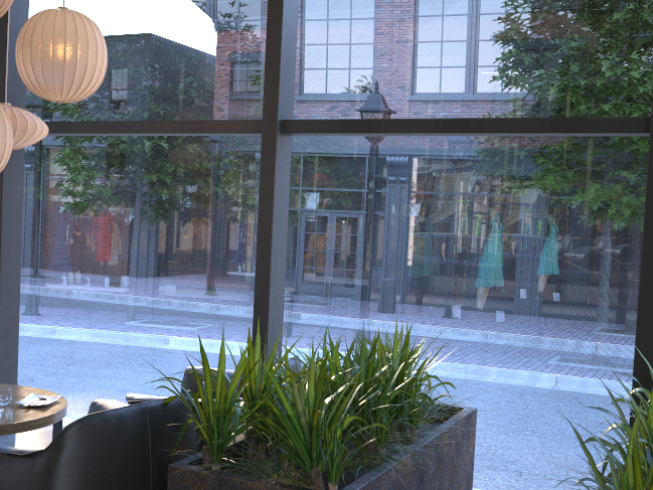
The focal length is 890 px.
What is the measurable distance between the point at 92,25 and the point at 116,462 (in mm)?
2341

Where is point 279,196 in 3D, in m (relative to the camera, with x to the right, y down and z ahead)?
(-0.28, -0.28, 5.18)

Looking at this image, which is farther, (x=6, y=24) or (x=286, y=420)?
(x=6, y=24)

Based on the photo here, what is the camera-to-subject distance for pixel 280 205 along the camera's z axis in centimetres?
519

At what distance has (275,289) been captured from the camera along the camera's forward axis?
5200 mm

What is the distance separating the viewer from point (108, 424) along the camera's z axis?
3199mm

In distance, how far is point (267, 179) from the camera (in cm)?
513

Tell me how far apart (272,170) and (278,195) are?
152 millimetres

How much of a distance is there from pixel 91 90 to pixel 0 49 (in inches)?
69.8

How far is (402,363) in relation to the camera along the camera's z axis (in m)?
3.90

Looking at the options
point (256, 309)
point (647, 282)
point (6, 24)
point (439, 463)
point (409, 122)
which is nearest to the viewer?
point (439, 463)

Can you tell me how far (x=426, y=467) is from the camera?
3867mm

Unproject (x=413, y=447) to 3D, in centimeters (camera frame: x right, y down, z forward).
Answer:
(36, 85, 376)

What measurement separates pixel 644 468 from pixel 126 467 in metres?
1.90

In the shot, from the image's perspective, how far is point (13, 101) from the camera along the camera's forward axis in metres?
5.99

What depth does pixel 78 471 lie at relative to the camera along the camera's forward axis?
3110 millimetres

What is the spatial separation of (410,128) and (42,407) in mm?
2440

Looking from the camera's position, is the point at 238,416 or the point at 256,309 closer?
the point at 238,416

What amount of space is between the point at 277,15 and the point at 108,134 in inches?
55.6

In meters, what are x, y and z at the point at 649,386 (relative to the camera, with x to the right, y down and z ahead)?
(1.53, 0.67, 4.33)

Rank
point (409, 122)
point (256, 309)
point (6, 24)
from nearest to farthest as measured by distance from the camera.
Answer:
point (409, 122), point (256, 309), point (6, 24)

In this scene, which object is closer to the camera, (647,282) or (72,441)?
(72,441)

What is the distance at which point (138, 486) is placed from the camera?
10.8 ft
